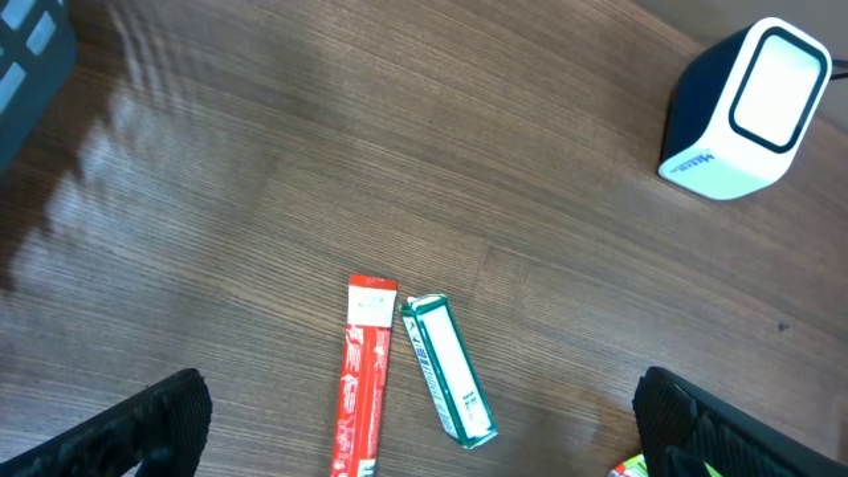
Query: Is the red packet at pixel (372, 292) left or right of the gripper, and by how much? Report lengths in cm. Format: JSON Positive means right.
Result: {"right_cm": -3.4}
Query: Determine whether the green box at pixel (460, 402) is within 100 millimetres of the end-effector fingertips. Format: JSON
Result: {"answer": false}
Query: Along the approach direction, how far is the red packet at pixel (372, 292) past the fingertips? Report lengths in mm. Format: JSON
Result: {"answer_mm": 173}
